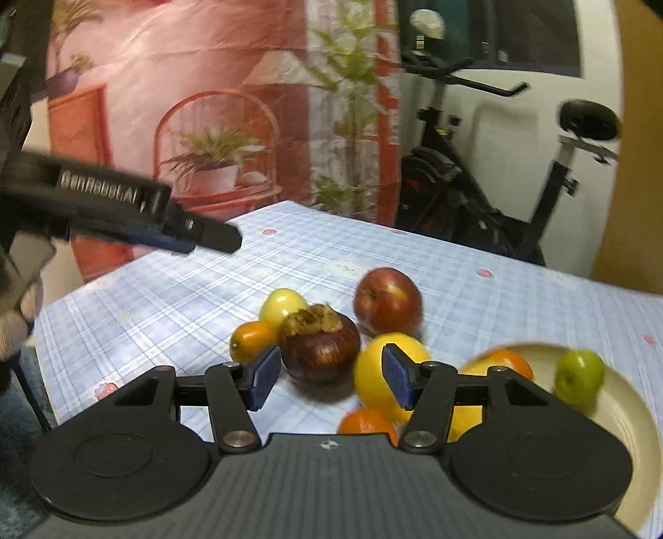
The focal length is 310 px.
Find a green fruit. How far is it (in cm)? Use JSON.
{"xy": [578, 375], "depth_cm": 15.5}
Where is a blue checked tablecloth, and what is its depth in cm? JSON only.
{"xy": [166, 299], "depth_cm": 33.0}
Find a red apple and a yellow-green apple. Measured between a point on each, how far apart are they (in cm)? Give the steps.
Red apple: at (388, 301), depth ≈ 24.6 cm
Yellow-green apple: at (282, 305), depth ≈ 24.2 cm
Difference in the image plane ≈ 8.4 cm
Depth difference = 24.6 − 24.2 = 0.4 cm
Straight-line distance = √(difference in the image plane² + depth difference²) = √(8.4² + 0.4²) = 8.4 cm
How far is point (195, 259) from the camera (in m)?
0.424
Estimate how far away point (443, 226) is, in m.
1.188
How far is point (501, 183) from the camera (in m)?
1.196
